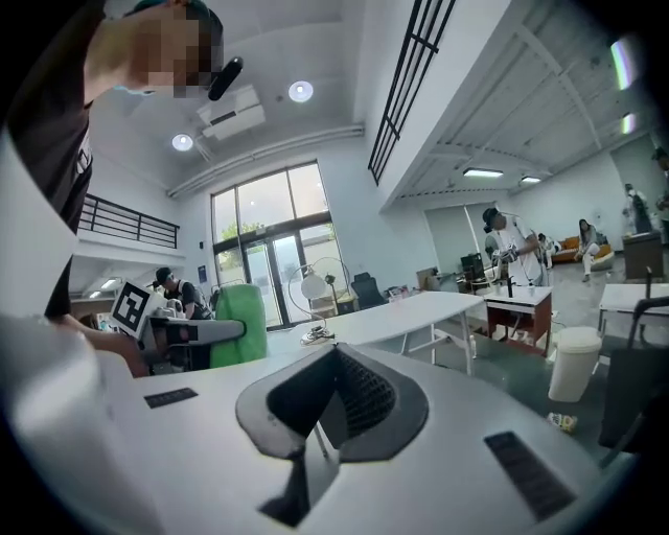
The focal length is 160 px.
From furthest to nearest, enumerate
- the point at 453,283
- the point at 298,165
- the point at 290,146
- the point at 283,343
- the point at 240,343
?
1. the point at 298,165
2. the point at 290,146
3. the point at 453,283
4. the point at 283,343
5. the point at 240,343

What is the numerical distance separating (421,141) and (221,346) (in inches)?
98.21

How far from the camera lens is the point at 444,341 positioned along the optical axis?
936mm

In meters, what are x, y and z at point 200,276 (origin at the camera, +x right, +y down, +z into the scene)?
(-3.748, 0.266, 3.609)

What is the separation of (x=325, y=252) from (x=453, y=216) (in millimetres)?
3751

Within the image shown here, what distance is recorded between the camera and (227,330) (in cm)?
18.1

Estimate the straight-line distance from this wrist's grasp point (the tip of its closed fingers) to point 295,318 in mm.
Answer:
4097

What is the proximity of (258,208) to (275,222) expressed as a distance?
717mm

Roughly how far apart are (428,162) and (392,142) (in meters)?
0.76

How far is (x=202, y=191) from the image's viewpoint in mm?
3781

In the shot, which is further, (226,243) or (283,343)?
(226,243)

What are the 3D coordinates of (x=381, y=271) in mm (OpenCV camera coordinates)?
(1081, 103, 3660)

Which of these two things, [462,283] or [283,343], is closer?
[283,343]

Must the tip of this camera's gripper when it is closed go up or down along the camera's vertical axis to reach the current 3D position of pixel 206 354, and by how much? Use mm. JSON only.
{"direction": "down", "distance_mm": 71}

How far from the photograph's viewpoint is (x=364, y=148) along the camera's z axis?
12.685 feet

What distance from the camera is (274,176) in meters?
4.16

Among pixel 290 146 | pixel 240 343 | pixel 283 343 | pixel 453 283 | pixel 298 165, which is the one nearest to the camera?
pixel 240 343

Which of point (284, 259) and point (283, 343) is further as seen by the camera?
point (284, 259)

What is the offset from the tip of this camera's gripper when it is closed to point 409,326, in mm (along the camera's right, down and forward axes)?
(358, 231, 581)

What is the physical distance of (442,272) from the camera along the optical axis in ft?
11.94

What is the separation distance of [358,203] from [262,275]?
3.09 meters

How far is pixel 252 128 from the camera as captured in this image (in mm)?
3071

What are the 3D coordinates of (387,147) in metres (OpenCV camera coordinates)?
(1.036, -2.377, 2.641)

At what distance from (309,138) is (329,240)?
9.435ft

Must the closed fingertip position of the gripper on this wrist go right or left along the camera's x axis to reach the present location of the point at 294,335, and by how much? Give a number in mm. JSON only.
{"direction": "left", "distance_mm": 256}

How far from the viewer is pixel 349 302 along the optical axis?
3334mm

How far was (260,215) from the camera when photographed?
13.379ft
